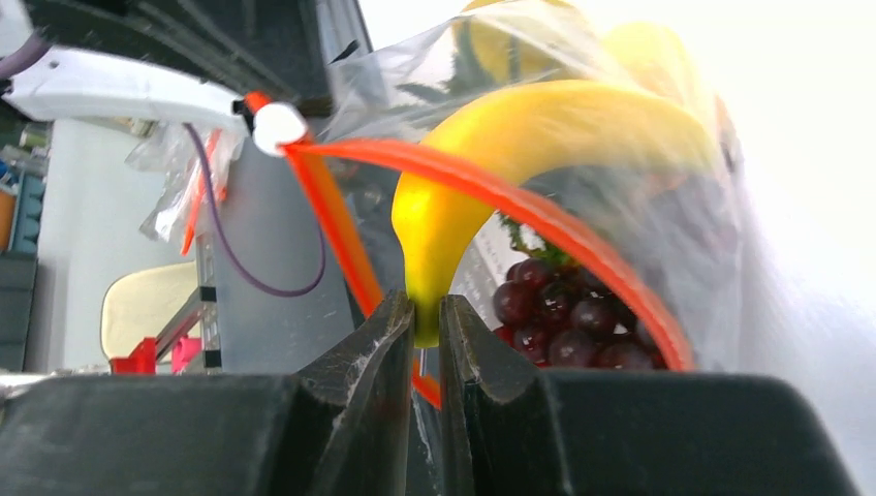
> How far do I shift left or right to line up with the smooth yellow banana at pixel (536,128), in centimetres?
right by 3.5 centimetres
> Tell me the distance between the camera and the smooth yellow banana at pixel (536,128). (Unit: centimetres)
14.4 centimetres
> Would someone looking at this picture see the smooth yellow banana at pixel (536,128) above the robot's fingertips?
yes
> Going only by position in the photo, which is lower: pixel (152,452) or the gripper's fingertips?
pixel (152,452)
